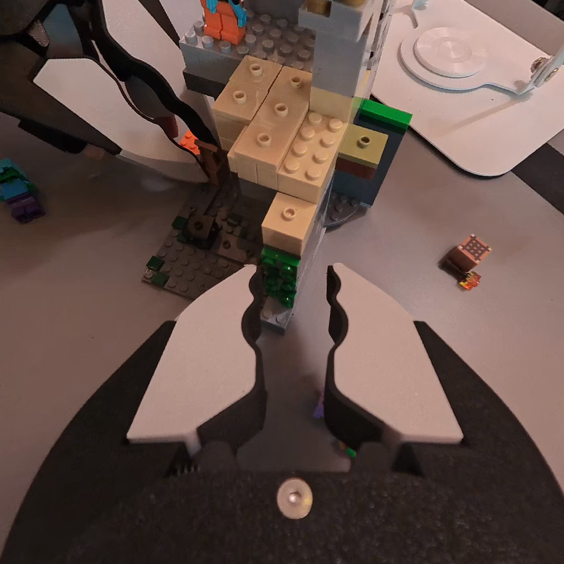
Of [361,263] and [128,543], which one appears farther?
[361,263]

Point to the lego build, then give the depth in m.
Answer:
(285, 147), 0.106 m

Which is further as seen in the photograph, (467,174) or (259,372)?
(467,174)

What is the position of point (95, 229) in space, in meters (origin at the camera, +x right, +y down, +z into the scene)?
(-0.125, -0.035, 0.209)

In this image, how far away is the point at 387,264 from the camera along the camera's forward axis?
0.197 metres

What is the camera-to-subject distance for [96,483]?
0.056 m

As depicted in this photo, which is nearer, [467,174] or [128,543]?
[128,543]

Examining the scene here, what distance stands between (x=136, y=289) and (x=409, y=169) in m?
0.212

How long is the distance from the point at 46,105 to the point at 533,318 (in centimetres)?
28.7

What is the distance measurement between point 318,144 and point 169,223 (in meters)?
0.136

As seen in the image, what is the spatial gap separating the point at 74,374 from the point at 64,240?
0.296 ft

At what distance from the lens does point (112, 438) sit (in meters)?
0.063

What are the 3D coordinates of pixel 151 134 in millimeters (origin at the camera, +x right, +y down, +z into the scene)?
(-72, -82, 172)

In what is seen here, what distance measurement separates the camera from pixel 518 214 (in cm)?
21.0

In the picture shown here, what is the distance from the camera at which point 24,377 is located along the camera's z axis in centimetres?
17.4

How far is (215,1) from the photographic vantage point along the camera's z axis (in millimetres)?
116

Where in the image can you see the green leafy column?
[279, 276]

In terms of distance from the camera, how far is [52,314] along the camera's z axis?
0.614ft

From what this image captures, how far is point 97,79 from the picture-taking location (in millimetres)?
152
